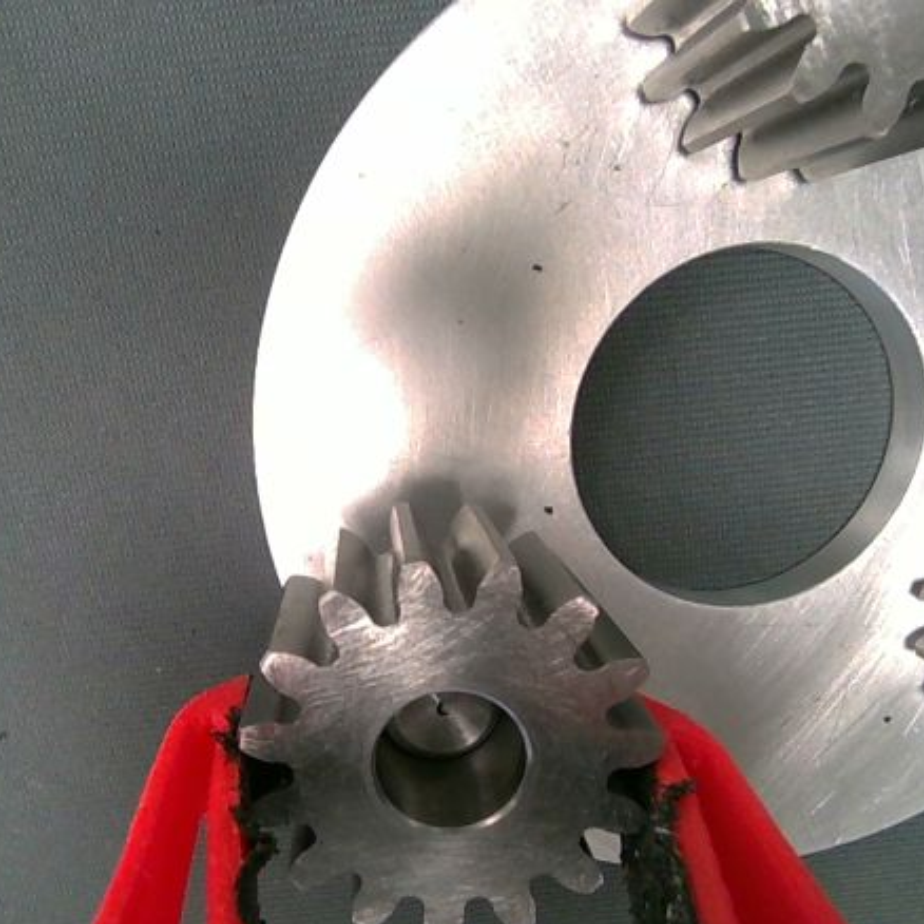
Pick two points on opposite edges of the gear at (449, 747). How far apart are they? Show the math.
Physical span ≈ 4.2 cm
Edges: (309, 579), (564, 885)
Apparent span = sqrt((564 - 309)^2 + (885 - 579)^2) = 398 px
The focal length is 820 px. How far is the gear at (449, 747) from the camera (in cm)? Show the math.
Depth = focal length * physical span / apparent span = 820 * 4.2 / 398 = 8.7 cm
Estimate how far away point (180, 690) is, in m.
0.127
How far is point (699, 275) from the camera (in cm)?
11.6
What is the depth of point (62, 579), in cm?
12.3
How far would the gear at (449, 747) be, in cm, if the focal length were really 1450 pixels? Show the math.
Depth = focal length * physical span / apparent span = 1450 * 4.2 / 398 = 15.3 cm
